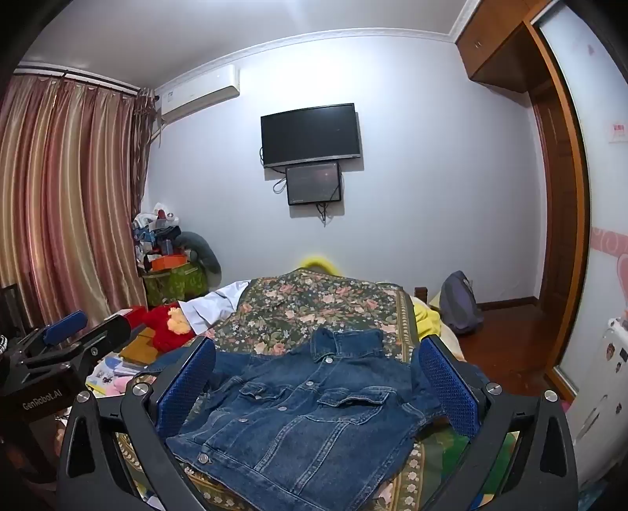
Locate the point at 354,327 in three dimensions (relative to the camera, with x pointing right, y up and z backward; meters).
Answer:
(0.110, -0.184, -0.692)

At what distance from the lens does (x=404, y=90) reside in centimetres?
145.8

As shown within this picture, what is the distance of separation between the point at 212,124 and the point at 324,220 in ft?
4.47

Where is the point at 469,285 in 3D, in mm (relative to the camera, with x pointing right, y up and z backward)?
(1219, -165, -1645)

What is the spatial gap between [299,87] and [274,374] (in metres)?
2.00

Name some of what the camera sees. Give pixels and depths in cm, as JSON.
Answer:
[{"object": "grey backpack", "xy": [459, 303], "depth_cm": 152.8}]

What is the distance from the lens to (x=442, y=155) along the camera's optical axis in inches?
60.57

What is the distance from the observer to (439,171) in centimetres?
157.3

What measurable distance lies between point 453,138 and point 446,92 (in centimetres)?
43.4

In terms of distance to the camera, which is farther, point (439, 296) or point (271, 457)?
point (439, 296)

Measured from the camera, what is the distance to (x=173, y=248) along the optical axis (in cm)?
170.1

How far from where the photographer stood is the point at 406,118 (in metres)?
1.52

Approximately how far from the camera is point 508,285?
1656 mm

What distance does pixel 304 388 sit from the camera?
47.4 centimetres

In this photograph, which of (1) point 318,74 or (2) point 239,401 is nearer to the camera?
(2) point 239,401

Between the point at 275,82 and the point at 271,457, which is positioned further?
the point at 275,82

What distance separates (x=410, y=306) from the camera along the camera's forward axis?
0.83 metres

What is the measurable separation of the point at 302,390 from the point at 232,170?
1.86m
